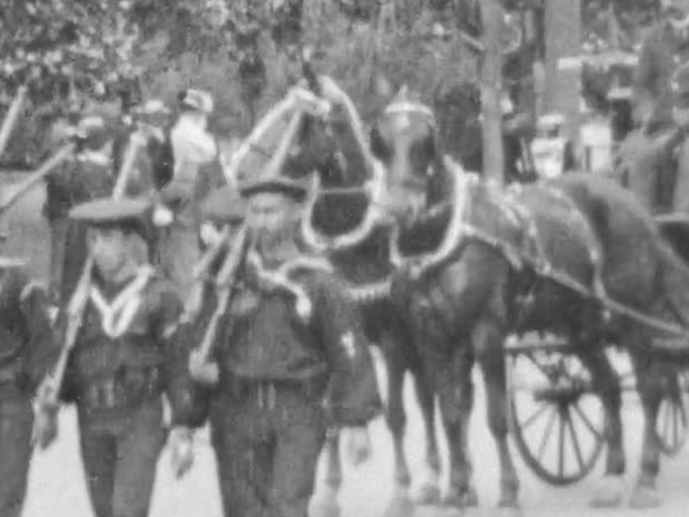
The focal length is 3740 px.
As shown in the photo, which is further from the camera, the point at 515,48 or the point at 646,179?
the point at 515,48

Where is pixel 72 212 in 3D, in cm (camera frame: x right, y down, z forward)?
(-104, -17, 1432)

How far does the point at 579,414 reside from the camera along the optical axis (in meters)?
19.7

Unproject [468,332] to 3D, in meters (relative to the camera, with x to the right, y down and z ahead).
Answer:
(0.59, 0.35, 17.90)

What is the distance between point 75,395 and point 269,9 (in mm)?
23281

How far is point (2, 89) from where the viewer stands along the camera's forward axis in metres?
34.5

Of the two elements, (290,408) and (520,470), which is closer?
(290,408)

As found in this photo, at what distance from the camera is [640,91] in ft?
66.4

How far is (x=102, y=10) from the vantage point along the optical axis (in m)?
37.3

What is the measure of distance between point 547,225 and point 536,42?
81.9 feet

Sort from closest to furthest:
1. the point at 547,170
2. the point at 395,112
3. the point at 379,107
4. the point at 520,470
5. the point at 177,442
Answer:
the point at 177,442 → the point at 395,112 → the point at 520,470 → the point at 547,170 → the point at 379,107

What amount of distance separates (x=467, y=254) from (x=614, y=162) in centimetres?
288

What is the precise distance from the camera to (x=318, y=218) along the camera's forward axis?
17643 mm

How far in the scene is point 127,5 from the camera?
125 feet

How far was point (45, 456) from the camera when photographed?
22.5 metres

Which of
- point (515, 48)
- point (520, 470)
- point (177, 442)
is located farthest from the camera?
point (515, 48)

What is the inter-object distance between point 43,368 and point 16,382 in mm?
139

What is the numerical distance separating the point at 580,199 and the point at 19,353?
5.45m

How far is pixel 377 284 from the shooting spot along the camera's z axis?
17857 mm

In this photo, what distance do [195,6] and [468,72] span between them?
5346mm

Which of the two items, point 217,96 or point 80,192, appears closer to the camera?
point 80,192

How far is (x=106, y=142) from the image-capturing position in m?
27.7

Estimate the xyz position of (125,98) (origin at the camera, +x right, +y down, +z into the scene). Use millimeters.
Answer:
(-2131, -1558, 36346)
